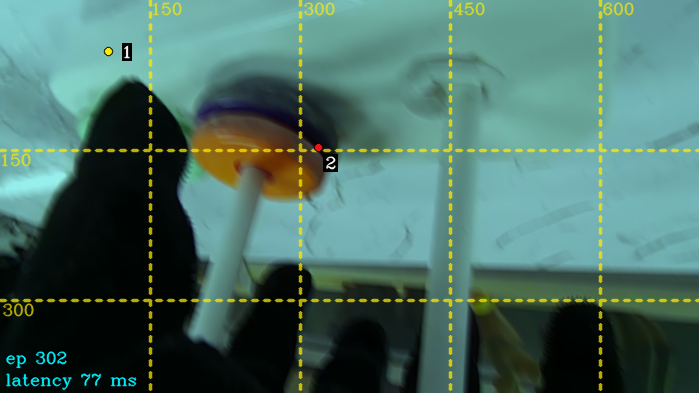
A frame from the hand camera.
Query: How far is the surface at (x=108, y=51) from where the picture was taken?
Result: Approximately 154mm.
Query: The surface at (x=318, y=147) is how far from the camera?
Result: Approximately 142mm.
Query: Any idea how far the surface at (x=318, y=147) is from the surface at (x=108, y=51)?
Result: Approximately 90mm.
